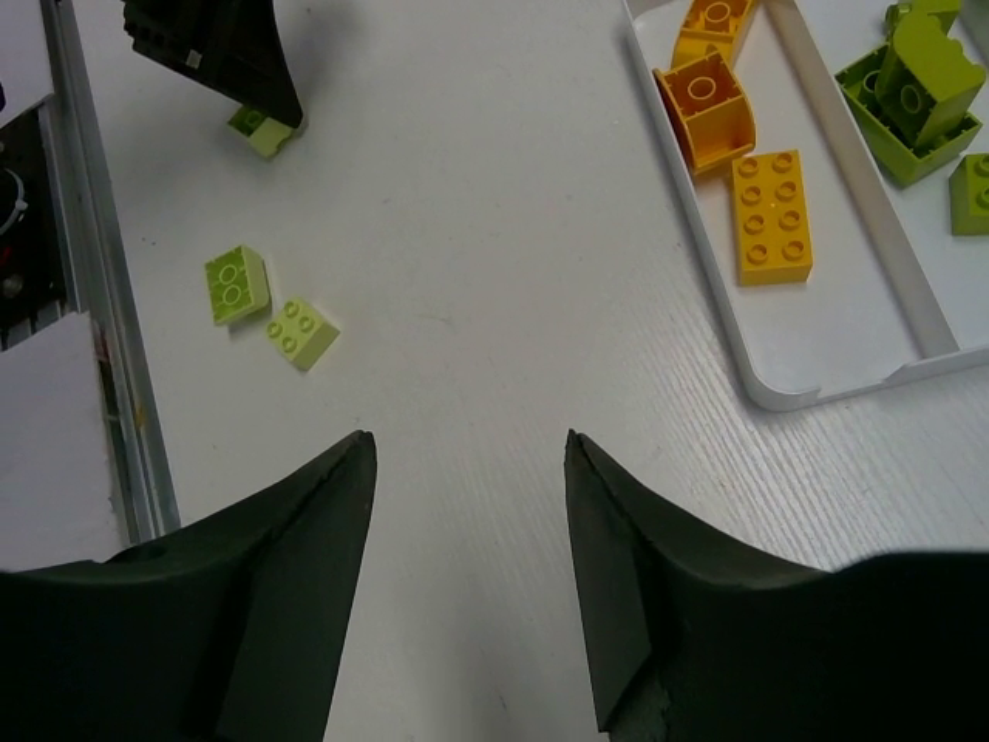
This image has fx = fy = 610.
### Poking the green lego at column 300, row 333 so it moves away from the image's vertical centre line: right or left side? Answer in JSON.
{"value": "right"}

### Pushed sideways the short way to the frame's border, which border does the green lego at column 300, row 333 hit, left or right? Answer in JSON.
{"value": "left"}

